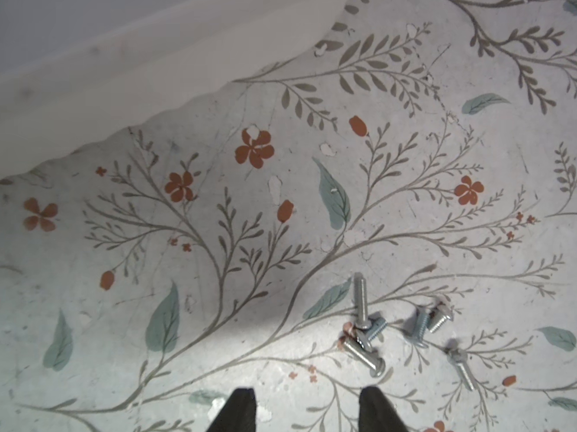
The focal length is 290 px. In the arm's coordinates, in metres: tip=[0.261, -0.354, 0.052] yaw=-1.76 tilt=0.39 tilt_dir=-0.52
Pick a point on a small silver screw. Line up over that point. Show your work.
Small silver screw: at (368, 358)
Spot straight below the gripper: (302, 343)
Offset right in the image ~ 0.031 m
Offset up in the image ~ -0.007 m
Image right, in the arm's axes = (cos(yaw), sin(yaw)) = (cos(-1.76), sin(-1.76)) = (-0.188, -0.982)
Image up, in the arm's axes = (-sin(yaw), cos(yaw)) = (0.982, -0.188)
Move = offset right * image right + offset up * image up = 0.031 * (-0.188, -0.982) + (-0.007) * (0.982, -0.188) = (-0.013, -0.029) m
Goal = tip + move = (0.261, -0.354) + (-0.013, -0.029) = (0.248, -0.383) m
Length of the move = sqrt((-0.013)**2 + (-0.029)**2) = 0.032 m
Already lined up (within 0.02 m)? 0.032 >= 0.02, so no
